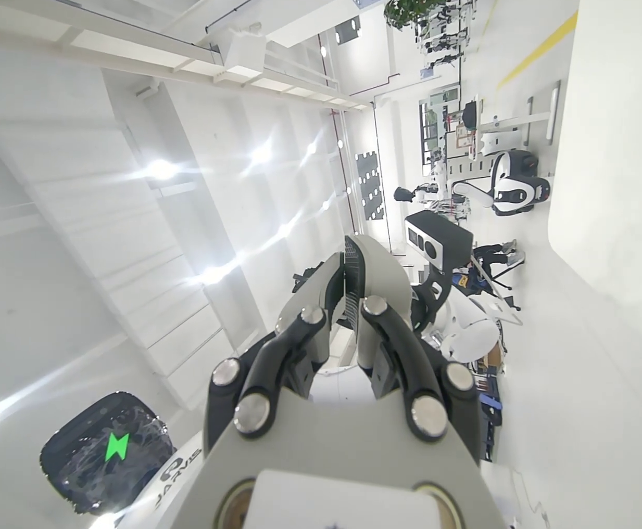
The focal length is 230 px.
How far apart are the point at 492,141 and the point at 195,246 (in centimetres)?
534.9

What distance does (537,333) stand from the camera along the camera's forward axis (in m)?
2.285

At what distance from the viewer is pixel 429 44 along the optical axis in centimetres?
507.6

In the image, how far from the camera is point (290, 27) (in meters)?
4.100

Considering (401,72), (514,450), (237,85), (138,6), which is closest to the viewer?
(514,450)

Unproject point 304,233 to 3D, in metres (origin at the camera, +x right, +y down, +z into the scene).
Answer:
(-0.427, -0.926, 6.722)

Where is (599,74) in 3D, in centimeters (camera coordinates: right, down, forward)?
(37.6, -25.8, 25.9)

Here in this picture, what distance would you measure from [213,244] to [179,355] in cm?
223.1

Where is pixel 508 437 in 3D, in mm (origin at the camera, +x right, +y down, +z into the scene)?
(2956, 2704, 3548)

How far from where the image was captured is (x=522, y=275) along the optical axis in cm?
261.2

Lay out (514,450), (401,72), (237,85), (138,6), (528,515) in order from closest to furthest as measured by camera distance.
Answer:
(528,515) < (514,450) < (138,6) < (237,85) < (401,72)

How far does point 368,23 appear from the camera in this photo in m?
5.526

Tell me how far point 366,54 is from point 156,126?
18.804 feet

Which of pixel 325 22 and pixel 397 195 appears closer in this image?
pixel 397 195

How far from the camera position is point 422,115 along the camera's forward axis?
20.907 feet

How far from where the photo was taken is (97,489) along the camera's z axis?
1.638 ft

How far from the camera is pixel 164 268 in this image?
4546 mm

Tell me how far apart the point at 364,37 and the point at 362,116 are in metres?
1.994

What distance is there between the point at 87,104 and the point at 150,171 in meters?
1.122

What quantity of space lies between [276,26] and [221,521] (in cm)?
612.3

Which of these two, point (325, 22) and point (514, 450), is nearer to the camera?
point (514, 450)

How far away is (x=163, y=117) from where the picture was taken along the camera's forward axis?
14.943 ft

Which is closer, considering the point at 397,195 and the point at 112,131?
the point at 397,195
